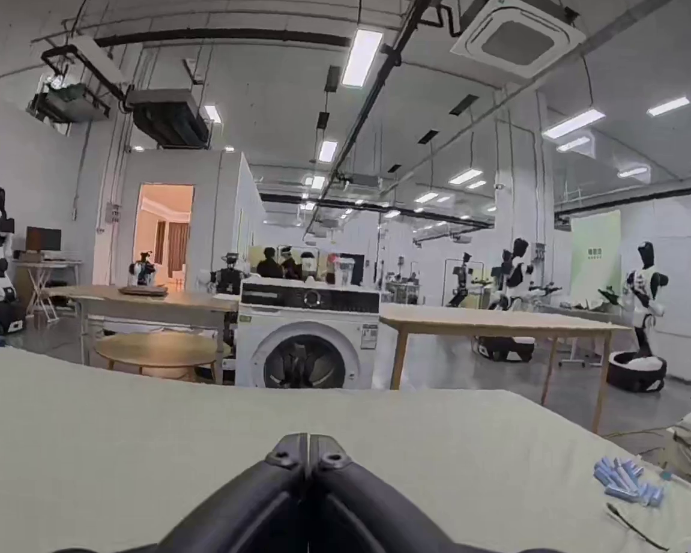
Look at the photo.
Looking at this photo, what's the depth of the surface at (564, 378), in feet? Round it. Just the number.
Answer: 10
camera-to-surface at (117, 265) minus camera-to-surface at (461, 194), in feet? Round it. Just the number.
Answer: -9
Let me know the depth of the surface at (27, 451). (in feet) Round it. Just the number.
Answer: 1
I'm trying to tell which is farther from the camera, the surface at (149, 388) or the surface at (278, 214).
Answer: surface at (278, 214)
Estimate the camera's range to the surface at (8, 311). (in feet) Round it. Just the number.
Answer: 7
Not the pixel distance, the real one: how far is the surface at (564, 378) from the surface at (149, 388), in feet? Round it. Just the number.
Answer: 13
